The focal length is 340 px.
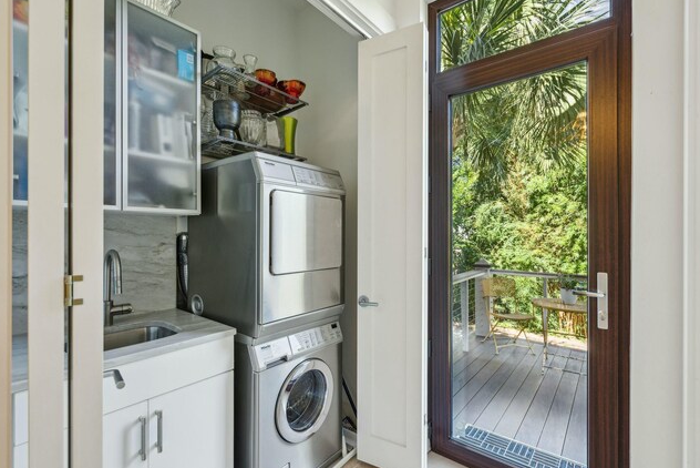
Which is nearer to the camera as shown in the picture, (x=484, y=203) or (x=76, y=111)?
(x=76, y=111)

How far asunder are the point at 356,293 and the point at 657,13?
6.54 ft

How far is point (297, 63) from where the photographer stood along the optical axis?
2.67 m

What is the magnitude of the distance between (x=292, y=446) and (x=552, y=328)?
145 centimetres

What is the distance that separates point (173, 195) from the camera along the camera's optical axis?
1576 millimetres

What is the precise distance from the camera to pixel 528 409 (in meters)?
1.76

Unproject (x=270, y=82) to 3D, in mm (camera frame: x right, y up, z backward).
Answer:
(-475, 909, -2022)

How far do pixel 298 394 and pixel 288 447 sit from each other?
259 millimetres

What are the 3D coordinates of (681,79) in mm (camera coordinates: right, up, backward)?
(1267, 590, -1291)

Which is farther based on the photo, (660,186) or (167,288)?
(167,288)

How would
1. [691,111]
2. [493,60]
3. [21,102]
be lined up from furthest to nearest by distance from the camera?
1. [493,60]
2. [691,111]
3. [21,102]

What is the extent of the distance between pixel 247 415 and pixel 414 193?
1.35m

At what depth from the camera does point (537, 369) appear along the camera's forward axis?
5.72 feet

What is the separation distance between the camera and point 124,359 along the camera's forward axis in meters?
1.20

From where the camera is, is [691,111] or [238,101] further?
[238,101]

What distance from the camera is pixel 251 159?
159 cm

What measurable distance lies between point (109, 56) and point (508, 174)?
1.92 m

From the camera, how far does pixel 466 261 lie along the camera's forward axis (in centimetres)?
196

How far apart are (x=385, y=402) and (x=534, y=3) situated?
2237 millimetres

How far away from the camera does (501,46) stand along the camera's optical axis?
5.95 ft

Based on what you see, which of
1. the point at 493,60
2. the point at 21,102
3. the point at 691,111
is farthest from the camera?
the point at 493,60

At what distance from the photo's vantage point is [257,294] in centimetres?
156

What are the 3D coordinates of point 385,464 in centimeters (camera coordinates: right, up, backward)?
(20, -126, -185)
